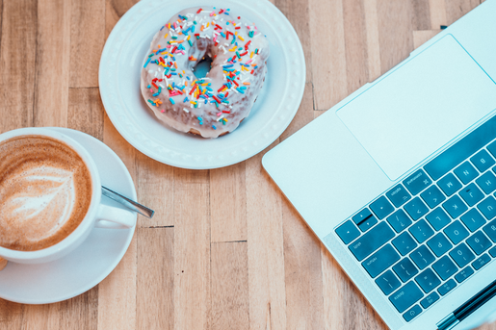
Report the depth value at pixel column 419, row 136. Reply in plain English. -> The depth is 54.2 centimetres.
Tell me how far into the scene the white cup at column 77, row 234 sits, measured from the camera. Reply in plain English. -> Somewhere near 44.4 centimetres.
Roughly how far is the white cup at column 77, row 234 from the coffee cup at column 35, row 195 in the actual scene? Reply in plain English. -> It comes to 4.9 centimetres.
How far off is pixel column 398, row 294 from the donut at column 221, row 81? Reply in plain English. -> The distance is about 24.8 centimetres.
What is the depth value of the donut at column 221, row 81? Reply in plain English. -> Maybe 52.3 centimetres.
